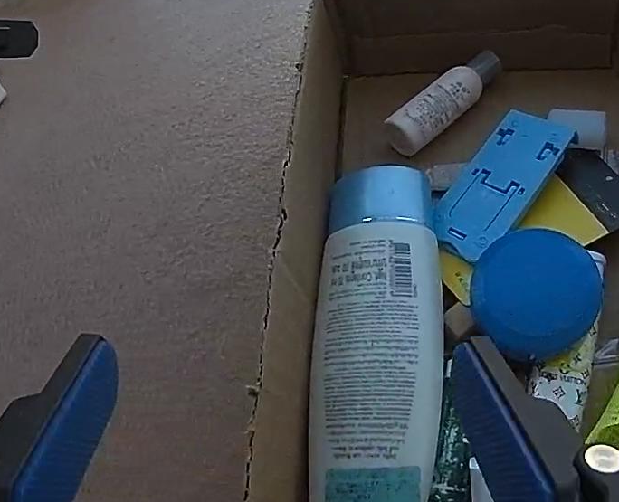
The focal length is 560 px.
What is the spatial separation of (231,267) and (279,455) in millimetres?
110

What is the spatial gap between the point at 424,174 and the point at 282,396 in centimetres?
11.2

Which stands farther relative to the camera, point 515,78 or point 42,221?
point 42,221

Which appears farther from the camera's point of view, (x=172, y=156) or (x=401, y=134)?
(x=172, y=156)

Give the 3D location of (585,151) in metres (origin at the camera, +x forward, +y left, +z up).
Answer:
(0.232, -0.127, 0.043)

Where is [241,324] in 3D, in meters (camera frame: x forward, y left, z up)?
(0.241, 0.029, -0.032)

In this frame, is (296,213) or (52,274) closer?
(296,213)

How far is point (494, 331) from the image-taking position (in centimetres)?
18.6

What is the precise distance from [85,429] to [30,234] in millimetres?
234

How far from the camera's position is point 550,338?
179mm

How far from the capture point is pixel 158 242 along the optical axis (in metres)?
0.270

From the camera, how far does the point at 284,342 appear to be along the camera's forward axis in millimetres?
179

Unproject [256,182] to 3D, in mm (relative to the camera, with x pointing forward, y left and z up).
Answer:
(277, 26, 34)

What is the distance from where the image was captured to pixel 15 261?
0.283 m

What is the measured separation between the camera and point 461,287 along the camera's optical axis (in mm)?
213

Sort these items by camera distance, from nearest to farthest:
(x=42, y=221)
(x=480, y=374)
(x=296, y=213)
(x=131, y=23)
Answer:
(x=480, y=374) < (x=296, y=213) < (x=42, y=221) < (x=131, y=23)

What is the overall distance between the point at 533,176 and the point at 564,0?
100 mm

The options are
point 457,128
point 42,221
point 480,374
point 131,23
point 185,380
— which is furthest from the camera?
point 131,23

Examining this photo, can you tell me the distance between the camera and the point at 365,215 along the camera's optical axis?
0.215 meters

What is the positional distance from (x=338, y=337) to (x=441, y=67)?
6.48 inches

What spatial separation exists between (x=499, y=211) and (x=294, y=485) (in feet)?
0.432

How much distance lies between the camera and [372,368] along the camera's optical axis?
0.604 ft

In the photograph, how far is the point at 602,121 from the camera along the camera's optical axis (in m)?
0.224
